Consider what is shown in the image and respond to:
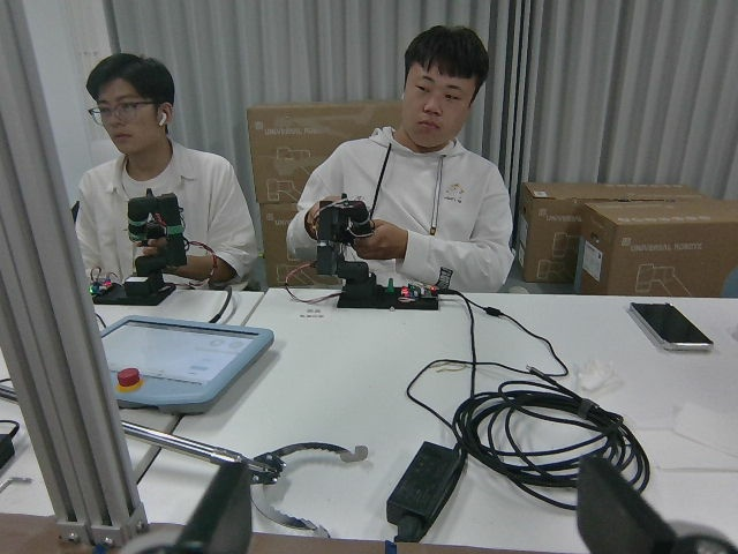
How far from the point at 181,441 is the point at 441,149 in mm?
1003

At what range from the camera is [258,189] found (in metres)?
2.850

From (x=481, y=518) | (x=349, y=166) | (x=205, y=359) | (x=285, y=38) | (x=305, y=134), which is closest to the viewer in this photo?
(x=481, y=518)

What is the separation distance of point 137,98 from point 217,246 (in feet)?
1.380

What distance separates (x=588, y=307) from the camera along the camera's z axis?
1.033 m

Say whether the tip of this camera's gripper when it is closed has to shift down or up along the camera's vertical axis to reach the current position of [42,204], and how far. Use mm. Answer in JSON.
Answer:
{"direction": "up", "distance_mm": 103}

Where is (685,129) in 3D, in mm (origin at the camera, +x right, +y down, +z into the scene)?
(1795, -841, 3054)

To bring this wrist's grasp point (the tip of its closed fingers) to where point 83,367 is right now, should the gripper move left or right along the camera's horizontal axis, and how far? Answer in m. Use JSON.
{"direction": "left", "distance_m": 0.216}

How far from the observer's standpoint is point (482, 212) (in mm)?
1382

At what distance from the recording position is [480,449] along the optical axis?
65.1cm

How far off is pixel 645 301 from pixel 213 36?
9.329 feet

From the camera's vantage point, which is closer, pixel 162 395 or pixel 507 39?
pixel 162 395

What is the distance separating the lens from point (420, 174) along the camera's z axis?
4.554 feet

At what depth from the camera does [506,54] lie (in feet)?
9.721

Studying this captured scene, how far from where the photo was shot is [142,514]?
0.457 metres

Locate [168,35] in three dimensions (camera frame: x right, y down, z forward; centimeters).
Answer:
(-115.7, -138.2, 305.8)

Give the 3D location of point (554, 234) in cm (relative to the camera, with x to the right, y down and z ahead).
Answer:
(98.6, -22.8, 289.8)

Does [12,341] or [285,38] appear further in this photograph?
[285,38]

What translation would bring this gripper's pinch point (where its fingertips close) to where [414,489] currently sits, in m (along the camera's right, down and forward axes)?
(0.034, 0.168, 0.409)

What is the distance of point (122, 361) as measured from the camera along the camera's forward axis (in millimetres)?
819

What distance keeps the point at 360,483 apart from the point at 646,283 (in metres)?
2.293

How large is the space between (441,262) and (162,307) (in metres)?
0.628

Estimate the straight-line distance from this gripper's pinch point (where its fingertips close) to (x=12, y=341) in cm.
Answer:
34.2

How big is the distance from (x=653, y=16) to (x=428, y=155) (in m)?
2.263

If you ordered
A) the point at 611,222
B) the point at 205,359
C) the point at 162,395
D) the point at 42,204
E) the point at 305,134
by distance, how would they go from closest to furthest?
the point at 42,204, the point at 162,395, the point at 205,359, the point at 611,222, the point at 305,134

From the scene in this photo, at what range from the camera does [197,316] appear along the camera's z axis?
101.7 cm

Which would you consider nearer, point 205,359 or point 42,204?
point 42,204
